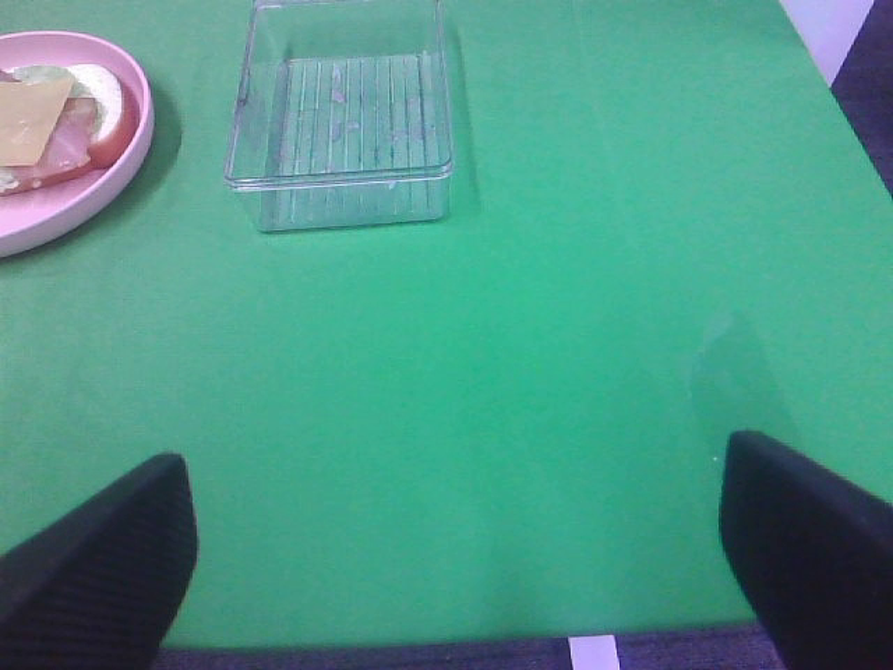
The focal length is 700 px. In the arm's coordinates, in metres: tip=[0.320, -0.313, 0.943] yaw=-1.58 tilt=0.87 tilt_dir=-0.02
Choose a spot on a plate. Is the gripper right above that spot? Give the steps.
Plate: pixel (42, 215)
Going straight down, the gripper lands at: (426, 620)
Error right in the picture ≈ -0.242 m
Error up in the picture ≈ 0.237 m
Picture right, in the arm's axes = (cos(yaw), sin(yaw)) = (cos(-1.58), sin(-1.58)) = (-0.009, -1.000)
Picture up, in the arm's axes = (-sin(yaw), cos(yaw)) = (1.000, -0.009)
Move = error right × picture right + error up × picture up = -0.242 × (-0.009, -1.000) + 0.237 × (1.000, -0.009) = (0.239, 0.240) m
Goal = tip + move = (0.320, -0.313) + (0.239, 0.240) = (0.559, -0.073) m
Distance to move = √(0.239² + 0.240²) = 0.339 m
Lined up (within 0.02 m)? 0.339 ≥ 0.02, so no
